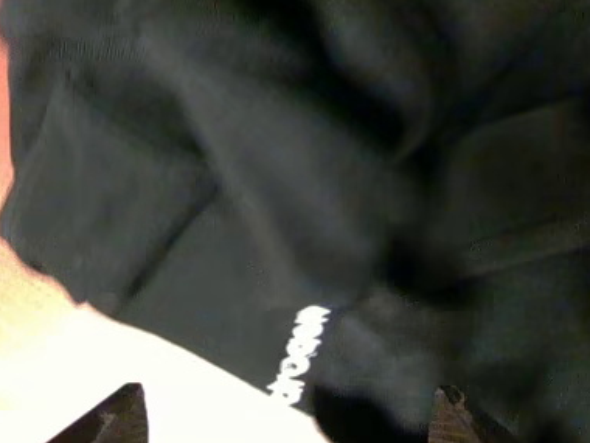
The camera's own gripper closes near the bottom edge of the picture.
The distance separating the black fabric at (430, 148) from the fingertips is 9.4 cm.
